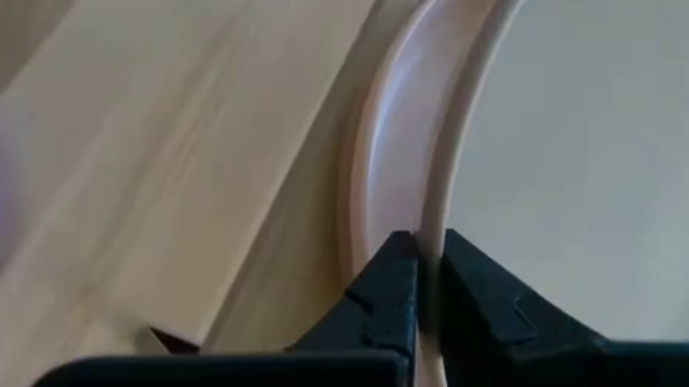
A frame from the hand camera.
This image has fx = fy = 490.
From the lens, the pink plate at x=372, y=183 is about one hundred forty-four millimetres away.
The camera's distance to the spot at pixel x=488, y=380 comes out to sixty-five millimetres.
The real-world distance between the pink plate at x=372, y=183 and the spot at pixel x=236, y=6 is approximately two hundred millimetres.
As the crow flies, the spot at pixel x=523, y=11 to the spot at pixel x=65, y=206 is two hundred twenty-six millimetres.
